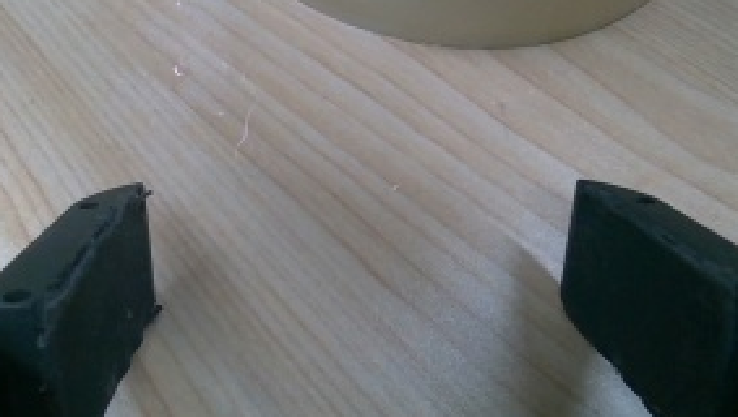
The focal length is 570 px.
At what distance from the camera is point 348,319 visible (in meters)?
0.103

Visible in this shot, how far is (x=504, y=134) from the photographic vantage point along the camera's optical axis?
0.124m

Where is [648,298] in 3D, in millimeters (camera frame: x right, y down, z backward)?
(34, 11, -75)

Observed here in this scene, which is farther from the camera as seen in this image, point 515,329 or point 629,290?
point 515,329

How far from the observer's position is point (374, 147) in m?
0.120

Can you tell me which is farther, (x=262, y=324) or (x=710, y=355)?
(x=262, y=324)

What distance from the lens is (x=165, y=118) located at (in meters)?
0.118

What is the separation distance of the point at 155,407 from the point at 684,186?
11.1cm

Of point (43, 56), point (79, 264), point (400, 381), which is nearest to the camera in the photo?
point (79, 264)

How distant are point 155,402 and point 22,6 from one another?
0.102 metres

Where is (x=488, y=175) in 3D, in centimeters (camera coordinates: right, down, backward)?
(2.4, -0.7, -11.9)

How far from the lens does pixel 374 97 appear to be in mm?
125

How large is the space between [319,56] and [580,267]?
0.241 ft

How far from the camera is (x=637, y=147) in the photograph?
126mm

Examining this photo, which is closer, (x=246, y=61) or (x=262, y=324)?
(x=262, y=324)

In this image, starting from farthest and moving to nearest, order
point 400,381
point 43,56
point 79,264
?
point 43,56 > point 400,381 > point 79,264

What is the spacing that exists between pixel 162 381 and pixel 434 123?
7.4 centimetres

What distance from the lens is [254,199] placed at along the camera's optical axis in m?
0.112

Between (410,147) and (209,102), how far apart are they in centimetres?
4.5

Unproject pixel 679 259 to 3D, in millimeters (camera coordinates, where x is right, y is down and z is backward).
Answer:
(35, 6, -69)

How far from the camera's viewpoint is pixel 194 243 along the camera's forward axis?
0.349 ft

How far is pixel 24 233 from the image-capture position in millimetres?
103

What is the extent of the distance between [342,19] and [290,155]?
1.57 inches
